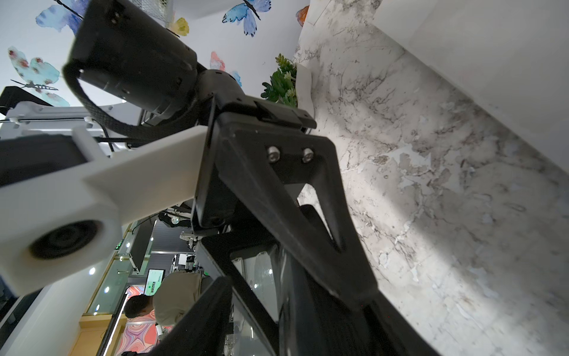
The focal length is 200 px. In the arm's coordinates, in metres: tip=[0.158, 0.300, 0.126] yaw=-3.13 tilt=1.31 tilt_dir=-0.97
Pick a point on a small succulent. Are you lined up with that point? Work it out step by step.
Small succulent: pixel (279, 92)
Spot straight below the gripper: (442, 290)
Error right in the picture ≈ -0.147 m
Error up in the picture ≈ 0.299 m
Picture right, in the arm's axes = (cos(yaw), sin(yaw)) = (cos(-3.13), sin(-3.13)) = (-1.000, -0.012)
Picture up, in the arm's axes = (-sin(yaw), cos(yaw)) = (0.012, -1.000)
Move = error right × picture right + error up × picture up = -0.147 × (-1.000, -0.012) + 0.299 × (0.012, -1.000) = (0.151, -0.297) m
New position = tip + move = (0.158, 0.300) + (0.151, -0.297) = (0.309, 0.003) m
Distance to move = √(0.151² + (-0.297)²) = 0.333 m
Lined up (within 0.02 m)? 0.333 ≥ 0.02, so no
